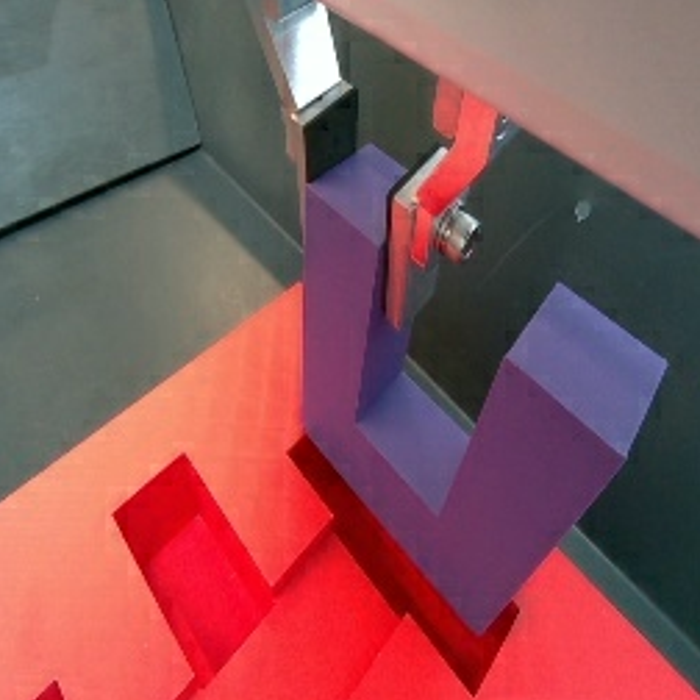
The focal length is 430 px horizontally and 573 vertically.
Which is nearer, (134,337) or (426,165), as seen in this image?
(426,165)

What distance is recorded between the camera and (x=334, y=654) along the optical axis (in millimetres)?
166

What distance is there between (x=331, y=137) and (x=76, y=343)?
9.23 inches

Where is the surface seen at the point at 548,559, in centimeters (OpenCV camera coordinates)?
(8.5, 6.7, 18.5)

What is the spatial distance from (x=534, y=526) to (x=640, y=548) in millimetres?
164

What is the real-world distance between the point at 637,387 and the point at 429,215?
0.193ft

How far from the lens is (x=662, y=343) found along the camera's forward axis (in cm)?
21.3

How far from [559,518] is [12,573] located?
18.9 centimetres

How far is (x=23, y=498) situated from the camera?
0.17 m

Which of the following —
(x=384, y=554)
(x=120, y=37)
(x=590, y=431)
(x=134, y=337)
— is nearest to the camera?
(x=590, y=431)

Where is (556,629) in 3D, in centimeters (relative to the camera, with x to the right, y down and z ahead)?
(8.2, 8.3, 17.1)

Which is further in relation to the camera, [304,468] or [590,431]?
[304,468]

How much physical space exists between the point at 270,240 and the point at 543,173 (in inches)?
8.29

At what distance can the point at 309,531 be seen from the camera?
7.11 inches

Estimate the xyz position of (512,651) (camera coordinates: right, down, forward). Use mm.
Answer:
(62, 86, 165)

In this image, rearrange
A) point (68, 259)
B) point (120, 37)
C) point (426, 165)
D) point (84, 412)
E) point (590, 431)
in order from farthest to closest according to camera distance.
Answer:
point (120, 37)
point (68, 259)
point (84, 412)
point (426, 165)
point (590, 431)

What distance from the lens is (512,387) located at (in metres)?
0.11

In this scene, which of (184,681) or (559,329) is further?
(184,681)

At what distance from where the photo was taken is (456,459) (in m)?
0.17

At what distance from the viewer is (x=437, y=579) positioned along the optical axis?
17.1 centimetres

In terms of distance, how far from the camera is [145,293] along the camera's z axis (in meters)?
0.31

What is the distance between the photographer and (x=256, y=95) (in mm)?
352

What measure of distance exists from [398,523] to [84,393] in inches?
8.12
